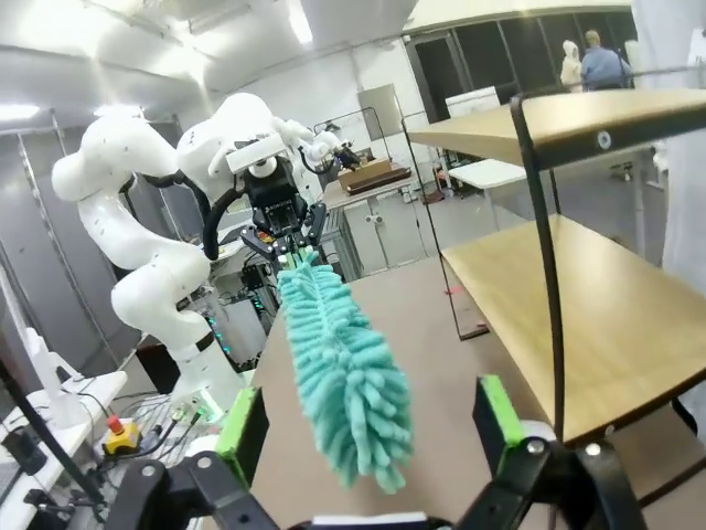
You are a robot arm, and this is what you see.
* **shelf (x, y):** <596, 320>
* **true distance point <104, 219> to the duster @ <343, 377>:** 73.6 cm.
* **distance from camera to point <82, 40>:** 194.4 cm.
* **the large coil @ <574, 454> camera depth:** Not visible.
